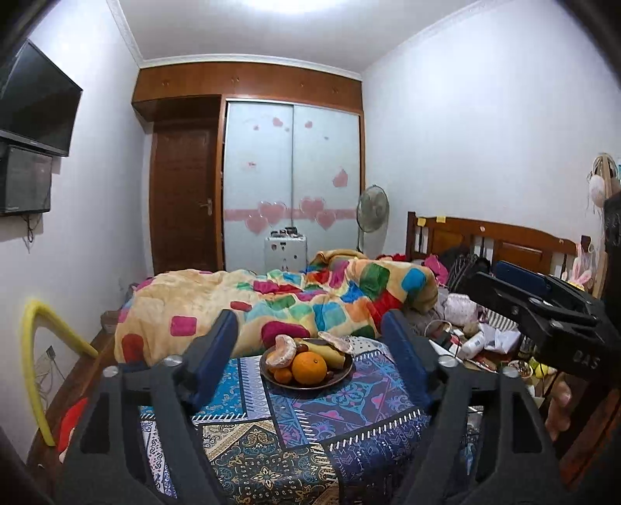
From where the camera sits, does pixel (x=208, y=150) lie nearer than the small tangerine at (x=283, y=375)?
no

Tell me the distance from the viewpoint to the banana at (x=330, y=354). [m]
The camera is 0.442 meters from the banana at (x=330, y=354).

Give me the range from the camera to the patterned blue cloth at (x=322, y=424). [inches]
Roughly 12.1 inches from the viewpoint.

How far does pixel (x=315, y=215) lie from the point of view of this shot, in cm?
The depth is 242.4 centimeters.

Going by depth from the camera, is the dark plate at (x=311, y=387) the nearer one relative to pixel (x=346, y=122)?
yes

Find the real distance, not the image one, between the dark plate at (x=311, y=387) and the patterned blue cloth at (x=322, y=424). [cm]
Just about 9.1 centimeters.

